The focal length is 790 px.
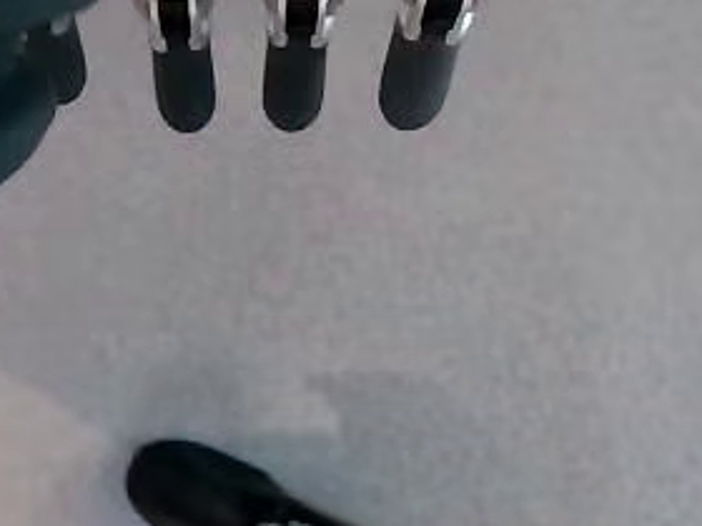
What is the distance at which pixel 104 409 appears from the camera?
22.43 inches

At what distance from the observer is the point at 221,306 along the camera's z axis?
0.589 metres

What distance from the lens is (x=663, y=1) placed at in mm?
646

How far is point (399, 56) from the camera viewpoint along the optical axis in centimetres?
18.6

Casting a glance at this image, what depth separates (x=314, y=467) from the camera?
22.24 inches

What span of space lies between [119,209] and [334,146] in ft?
0.575

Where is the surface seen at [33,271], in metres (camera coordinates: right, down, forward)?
(-0.248, 0.006, 0.592)

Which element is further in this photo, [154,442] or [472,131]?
[472,131]

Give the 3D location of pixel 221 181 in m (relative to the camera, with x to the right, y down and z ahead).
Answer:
(-0.100, -0.064, 0.611)

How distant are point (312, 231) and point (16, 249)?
9.26 inches

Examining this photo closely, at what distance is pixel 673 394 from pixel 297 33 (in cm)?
47.9

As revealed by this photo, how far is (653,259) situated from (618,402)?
10.4 cm

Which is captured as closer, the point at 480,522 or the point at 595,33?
the point at 480,522

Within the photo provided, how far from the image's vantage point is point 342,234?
1.979ft

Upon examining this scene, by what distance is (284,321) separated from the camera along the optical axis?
0.587m

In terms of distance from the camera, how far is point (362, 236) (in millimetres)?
603

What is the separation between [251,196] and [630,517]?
343mm

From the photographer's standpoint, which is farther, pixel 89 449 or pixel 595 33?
pixel 595 33

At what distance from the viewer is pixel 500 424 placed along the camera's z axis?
1.885ft

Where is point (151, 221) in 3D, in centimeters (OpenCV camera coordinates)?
(-15.5, -3.3, 60.2)

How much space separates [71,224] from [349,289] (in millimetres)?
224
